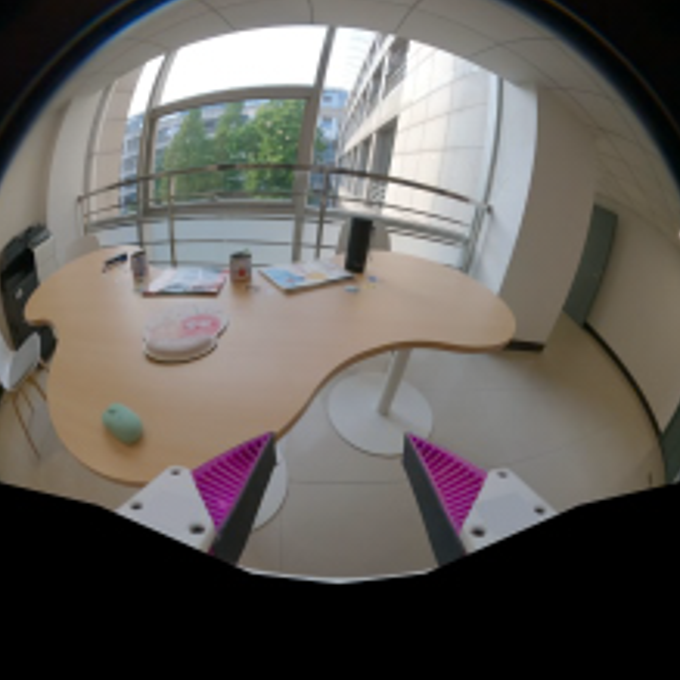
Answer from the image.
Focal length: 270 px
The 3D distance between the round grey mouse mat at pixel (184, 340) and pixel (461, 315) comes to 81.6 centimeters.
For the curved wooden table at pixel (287, 340) versus the dark cup at pixel (243, 265), the deeper object is the dark cup.
The 3D distance between the curved wooden table at pixel (287, 340) and the dark cup at pixel (243, 265) comes to 34.1 centimeters.
The Euclidean distance from the small pale green mouse at pixel (122, 423) to pixel (305, 284) measures 65.6 centimeters.
The picture puts pixel (470, 299) at a depth of 98.0 centimeters.
The 3D distance between pixel (470, 299) and pixel (274, 125) comes to 185.6 centimeters.
Between the round grey mouse mat at pixel (184, 340) and the small pale green mouse at pixel (122, 423), the one that lies farther from the camera is the round grey mouse mat.
Weighing pixel (473, 501) against pixel (461, 315) for camera distance, the nearer is pixel (473, 501).
